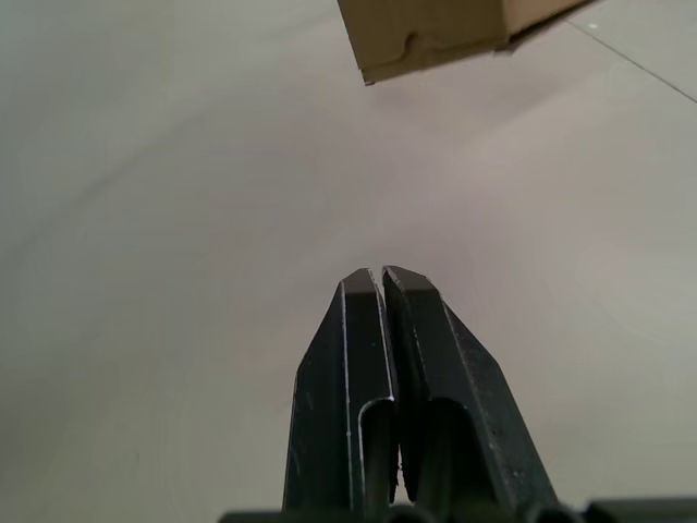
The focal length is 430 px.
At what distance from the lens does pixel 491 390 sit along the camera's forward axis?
0.063 meters

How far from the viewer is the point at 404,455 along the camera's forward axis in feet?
0.222

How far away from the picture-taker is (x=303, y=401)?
0.203 feet

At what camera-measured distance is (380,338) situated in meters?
0.068

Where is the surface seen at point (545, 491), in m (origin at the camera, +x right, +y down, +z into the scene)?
(0.026, 0.031, 0.056)

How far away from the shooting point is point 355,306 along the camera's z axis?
74mm

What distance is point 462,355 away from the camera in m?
0.066

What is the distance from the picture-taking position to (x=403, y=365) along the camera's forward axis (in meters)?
0.069

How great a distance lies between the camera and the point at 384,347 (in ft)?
0.220

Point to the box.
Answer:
(436,26)
